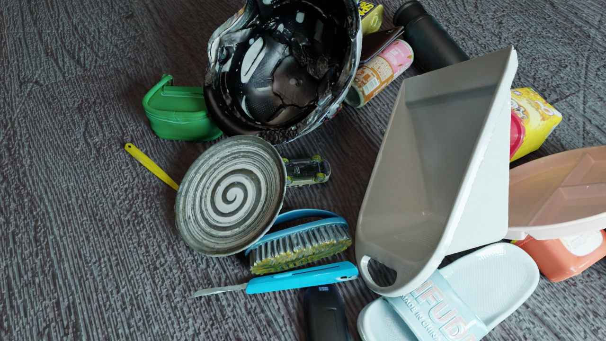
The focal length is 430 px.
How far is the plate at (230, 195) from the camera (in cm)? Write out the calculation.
Edges: (229, 137), (229, 255)
Actual span across the view ≈ 16.4 cm
Apparent span = 255 − 137 = 118 px
Depth = focal length × actual span / apparent span = 430 × 16.4 / 118 = 59.8 cm
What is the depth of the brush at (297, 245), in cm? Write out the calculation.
Edges: (245, 255), (346, 221)
Actual span across the view ≈ 14.3 cm
Apparent span = √((346 − 245)² + (255 − 221)²) = 107 px
Depth = focal length × actual span / apparent span = 430 × 14.3 / 107 = 57.5 cm
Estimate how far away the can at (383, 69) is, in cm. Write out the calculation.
Edges: (344, 101), (410, 45)
Actual span across the view ≈ 15.1 cm
Apparent span = √((410 − 344)² + (101 − 45)²) = 87 px
Depth = focal length × actual span / apparent span = 430 × 15.1 / 87 = 74.6 cm
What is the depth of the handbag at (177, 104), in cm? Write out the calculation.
Edges: (142, 99), (222, 134)
Actual span across the view ≈ 14.6 cm
Apparent span = √((222 − 142)² + (134 − 99)²) = 87 px
Depth = focal length × actual span / apparent span = 430 × 14.6 / 87 = 72.2 cm
